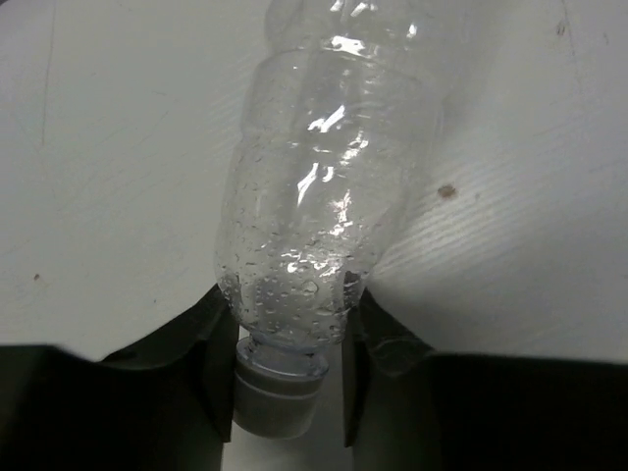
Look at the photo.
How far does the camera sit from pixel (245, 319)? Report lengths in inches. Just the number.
4.4
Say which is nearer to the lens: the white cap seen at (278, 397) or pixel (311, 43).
white cap seen at (278, 397)
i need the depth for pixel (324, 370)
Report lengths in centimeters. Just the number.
11.0
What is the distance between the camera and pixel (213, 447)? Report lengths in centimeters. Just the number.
9.1
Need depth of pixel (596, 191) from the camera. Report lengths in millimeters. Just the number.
132
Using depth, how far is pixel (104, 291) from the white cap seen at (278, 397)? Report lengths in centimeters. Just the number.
12.2
